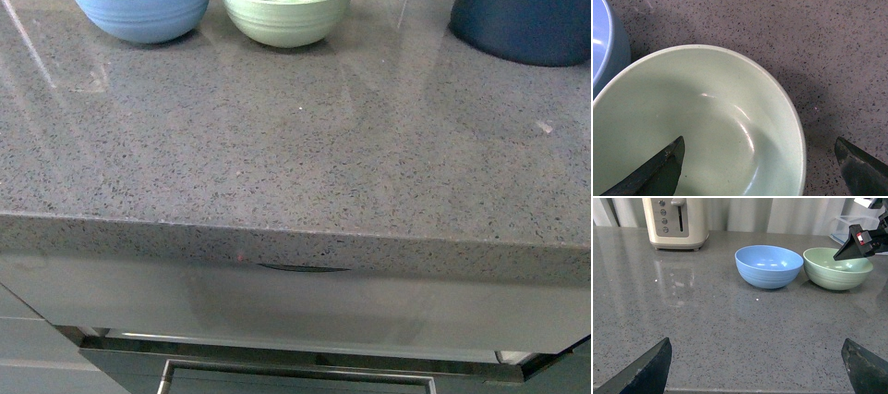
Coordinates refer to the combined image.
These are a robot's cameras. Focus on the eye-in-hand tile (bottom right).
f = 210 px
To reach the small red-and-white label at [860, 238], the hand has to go right.
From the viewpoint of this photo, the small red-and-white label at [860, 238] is 36.9 cm away.
